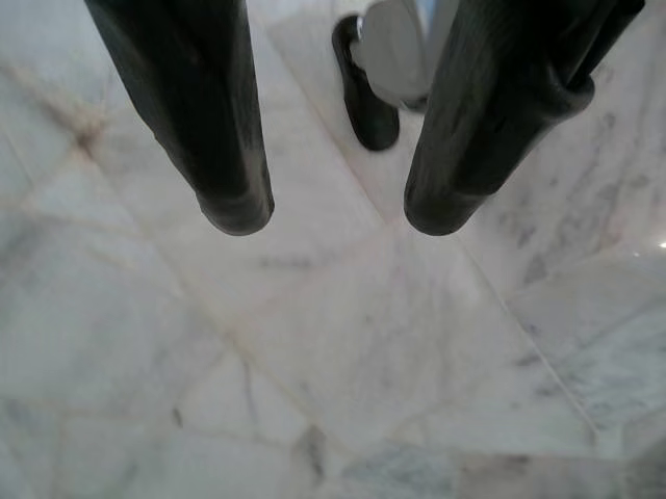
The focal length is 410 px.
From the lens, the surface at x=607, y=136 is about 0.638 meters away.
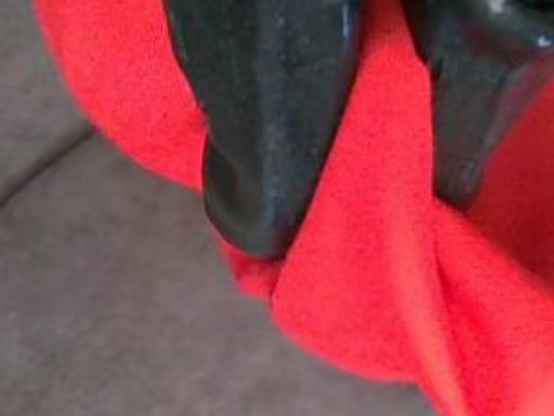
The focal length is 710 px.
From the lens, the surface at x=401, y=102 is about 0.061 meters away.
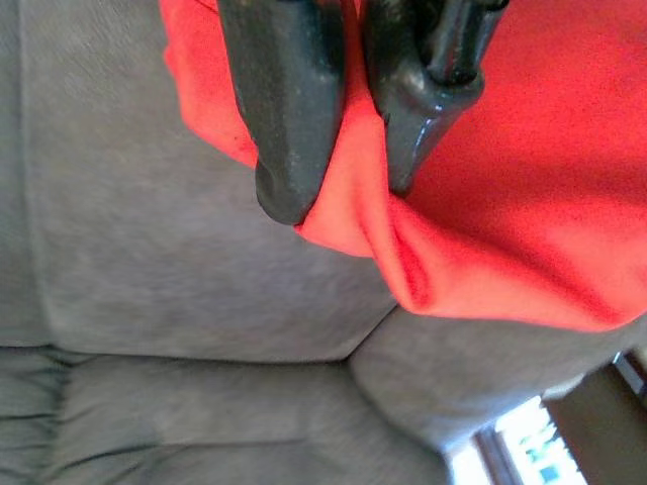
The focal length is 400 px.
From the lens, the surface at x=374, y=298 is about 0.564 meters away.
